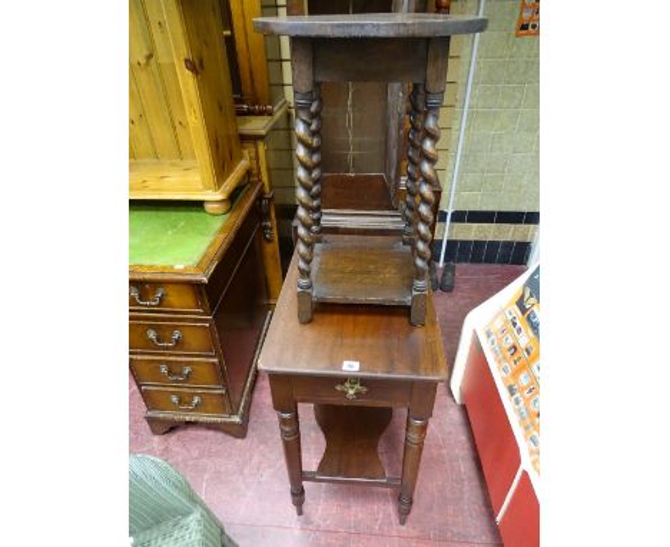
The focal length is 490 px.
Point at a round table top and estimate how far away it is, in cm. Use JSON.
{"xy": [371, 25], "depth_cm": 106.1}
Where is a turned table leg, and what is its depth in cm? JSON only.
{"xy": [305, 168], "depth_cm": 128.8}
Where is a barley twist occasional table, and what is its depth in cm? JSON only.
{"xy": [368, 62], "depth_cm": 117.8}
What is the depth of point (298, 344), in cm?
150.5
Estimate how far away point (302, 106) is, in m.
1.22
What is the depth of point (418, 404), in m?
1.52
